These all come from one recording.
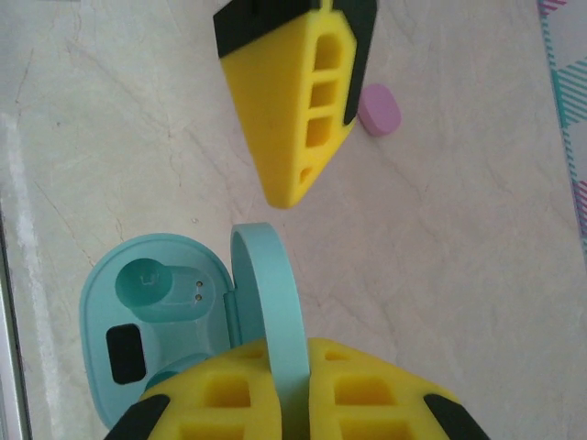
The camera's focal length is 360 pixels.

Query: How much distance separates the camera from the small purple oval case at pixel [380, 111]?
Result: 41.0 centimetres
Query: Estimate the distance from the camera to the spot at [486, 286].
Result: 46.7 centimetres
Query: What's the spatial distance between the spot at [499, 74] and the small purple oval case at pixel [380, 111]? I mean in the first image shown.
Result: 22.9 centimetres
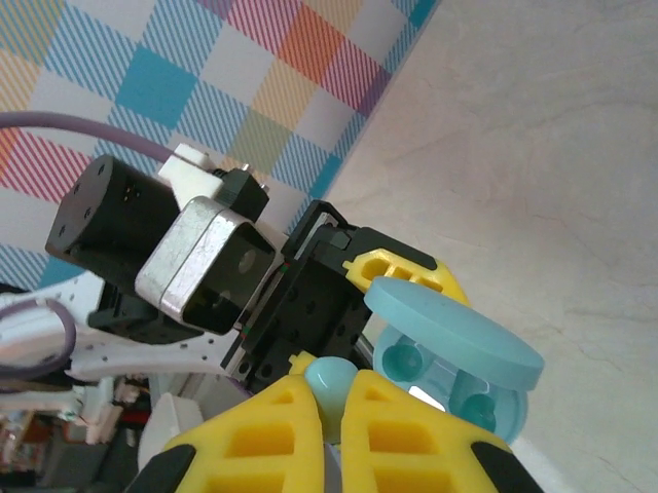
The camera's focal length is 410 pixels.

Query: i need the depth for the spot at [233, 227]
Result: 13.4 centimetres
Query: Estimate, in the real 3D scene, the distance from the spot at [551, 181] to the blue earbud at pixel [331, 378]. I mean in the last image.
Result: 38.4 centimetres
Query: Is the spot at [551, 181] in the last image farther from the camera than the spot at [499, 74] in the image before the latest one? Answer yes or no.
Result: No
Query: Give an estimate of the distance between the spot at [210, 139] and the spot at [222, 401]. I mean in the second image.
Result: 46.5 centimetres
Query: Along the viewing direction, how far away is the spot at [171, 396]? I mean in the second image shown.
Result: 77.5 centimetres
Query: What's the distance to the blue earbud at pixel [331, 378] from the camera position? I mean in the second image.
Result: 8.8 centimetres
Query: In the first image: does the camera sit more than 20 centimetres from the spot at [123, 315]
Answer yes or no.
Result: No
